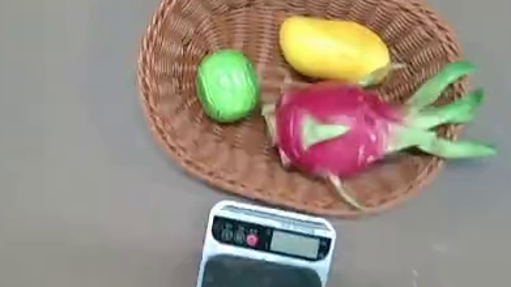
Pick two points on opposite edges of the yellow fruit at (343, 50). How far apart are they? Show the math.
Physical size ≈ 11.4 cm
Edges: (280, 44), (389, 55)
Size in pixels = √((389 - 280)² + (55 - 44)²) = 110 px
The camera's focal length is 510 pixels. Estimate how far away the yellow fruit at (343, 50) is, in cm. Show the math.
Distance from the camera = focal length · physical size / size in pixels = 510 · 11.4 / 110 = 52.9 cm
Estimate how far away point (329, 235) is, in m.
0.585
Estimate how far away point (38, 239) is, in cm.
61.9
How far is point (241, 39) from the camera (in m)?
0.576
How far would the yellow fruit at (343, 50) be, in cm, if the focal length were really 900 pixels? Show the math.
Distance from the camera = focal length · physical size / size in pixels = 900 · 11.4 / 110 = 93.3 cm
